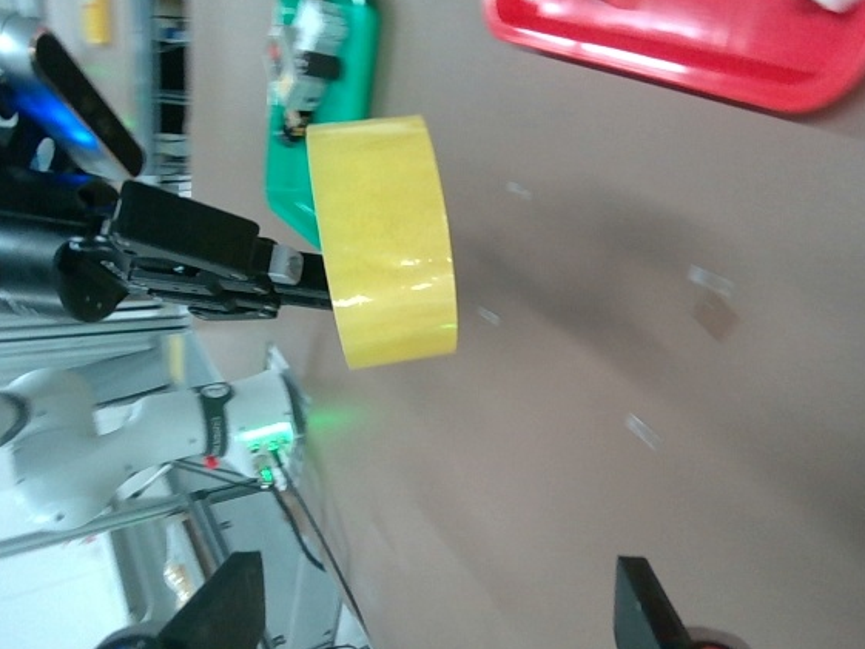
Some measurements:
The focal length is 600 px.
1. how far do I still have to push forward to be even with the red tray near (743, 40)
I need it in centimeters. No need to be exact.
23 cm.
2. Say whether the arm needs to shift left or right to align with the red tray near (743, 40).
Right.
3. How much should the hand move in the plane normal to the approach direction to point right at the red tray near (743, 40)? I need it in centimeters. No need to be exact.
17 cm right, then 23 cm up.
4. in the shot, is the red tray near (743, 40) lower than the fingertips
No.
